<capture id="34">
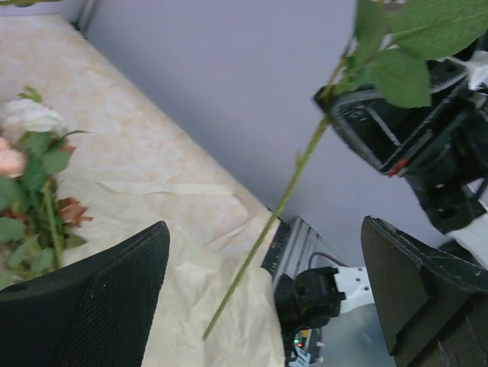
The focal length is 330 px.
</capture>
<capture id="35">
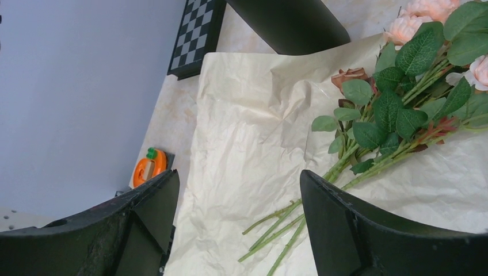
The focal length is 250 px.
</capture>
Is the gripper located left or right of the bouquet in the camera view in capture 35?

Left

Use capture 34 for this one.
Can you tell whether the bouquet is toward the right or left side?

Left

